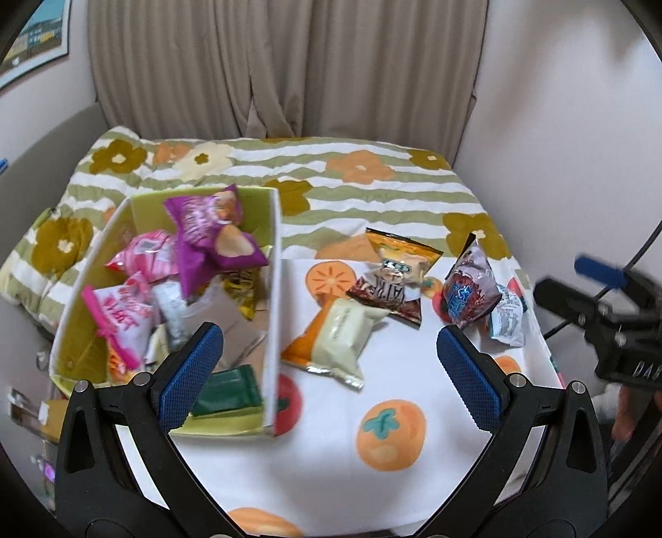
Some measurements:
Prompt: Estimate the camera's range to the spot at (177, 442).
Response: 20.4 cm from the camera.

Prompt: Depth-wise, the spot at (439, 98) or the spot at (439, 271): which comes first?
Response: Closer: the spot at (439, 271)

Prompt: How far back from the lens is the spot at (479, 254)?
Response: 32.7 cm.

Prompt: I want the one farther from the camera, the spot at (275, 227) or the spot at (398, 317).
Response: The spot at (398, 317) is farther.

Prompt: Tell me the distance from the viewpoint to the spot at (360, 352).
Response: 32.4 cm, roughly.

Prompt: What distance is there between the spot at (479, 254) and the spot at (439, 271)?
Response: About 11.8 cm, straight-line.

